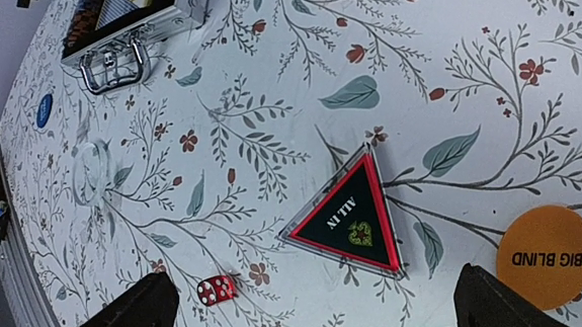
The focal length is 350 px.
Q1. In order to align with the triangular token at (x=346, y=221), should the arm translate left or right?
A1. right

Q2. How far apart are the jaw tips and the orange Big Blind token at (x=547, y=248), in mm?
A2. 108 millimetres

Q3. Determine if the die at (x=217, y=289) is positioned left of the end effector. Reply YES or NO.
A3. YES

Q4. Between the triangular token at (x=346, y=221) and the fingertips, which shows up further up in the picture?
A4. the triangular token at (x=346, y=221)

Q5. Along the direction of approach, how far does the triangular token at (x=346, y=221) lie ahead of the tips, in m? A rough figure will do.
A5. 0.07 metres

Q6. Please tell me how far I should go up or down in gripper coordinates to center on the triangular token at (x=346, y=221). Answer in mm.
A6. down by 30 millimetres

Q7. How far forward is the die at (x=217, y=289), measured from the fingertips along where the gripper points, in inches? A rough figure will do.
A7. 2 inches

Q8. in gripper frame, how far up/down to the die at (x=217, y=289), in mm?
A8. down by 76 millimetres

